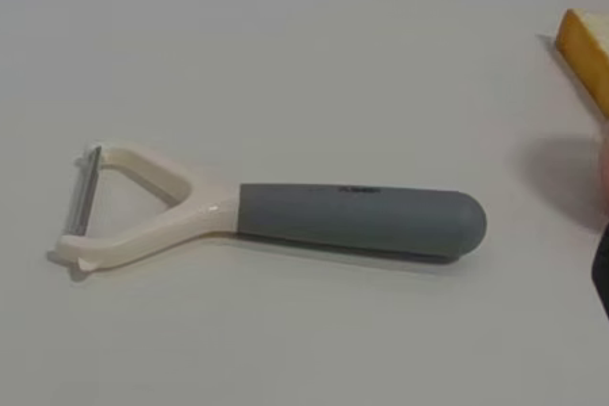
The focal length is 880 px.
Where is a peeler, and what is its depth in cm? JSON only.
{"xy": [412, 222], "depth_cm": 29.0}
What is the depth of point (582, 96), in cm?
41.0
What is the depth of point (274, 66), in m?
0.400
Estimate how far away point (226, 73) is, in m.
0.391
